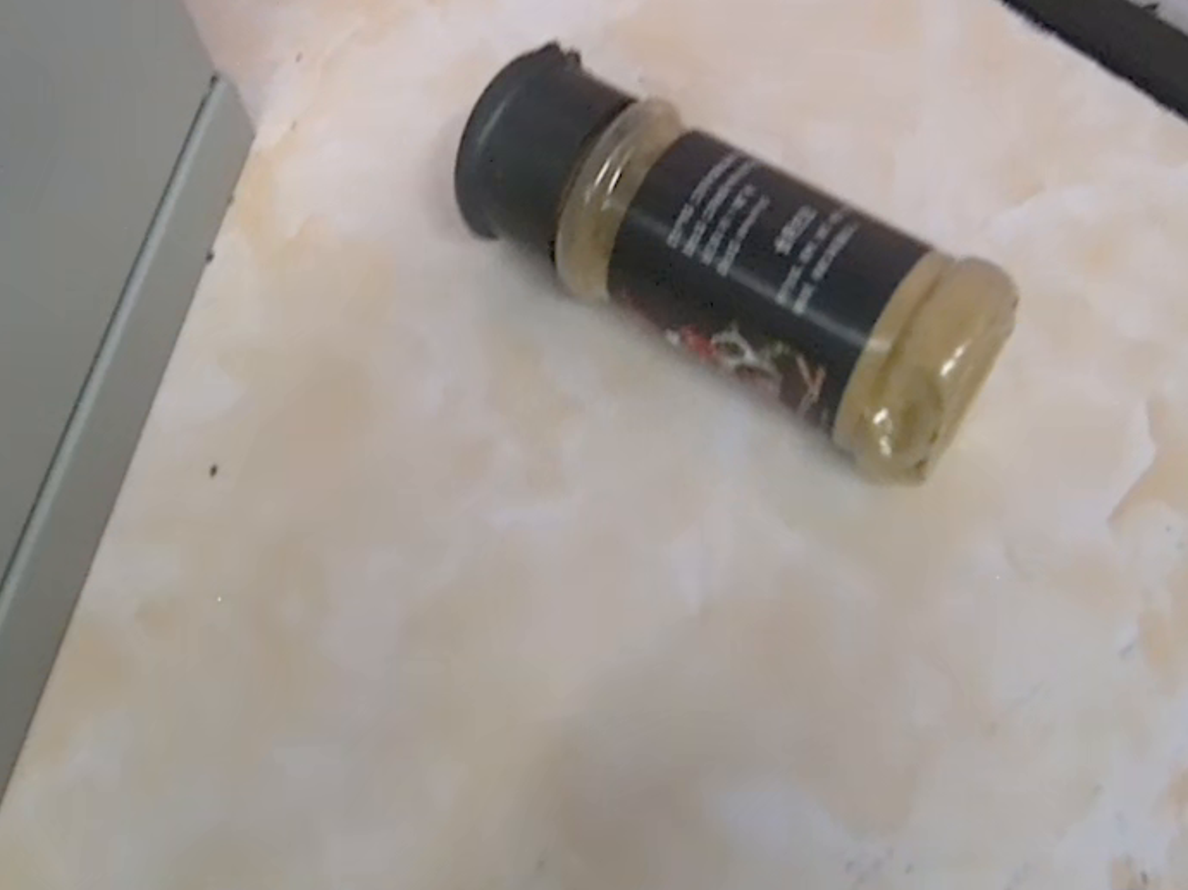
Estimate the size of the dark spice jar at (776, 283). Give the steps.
Real size ≈ 10.7 cm
Opposite edges: (471, 112), (974, 395)
Size in pixels = sqrt((974 - 471)^2 + (395 - 112)^2) = 577 px
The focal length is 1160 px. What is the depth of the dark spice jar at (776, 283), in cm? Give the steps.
Distance = focal length * real size / size in pixels = 1160 * 10.7 / 577 = 21.5 cm
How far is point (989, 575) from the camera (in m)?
0.206
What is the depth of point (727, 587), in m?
0.212
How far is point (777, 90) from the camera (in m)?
0.274
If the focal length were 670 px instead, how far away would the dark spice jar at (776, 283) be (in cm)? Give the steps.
Distance = focal length * real size / size in pixels = 670 * 10.7 / 577 = 12.4 cm
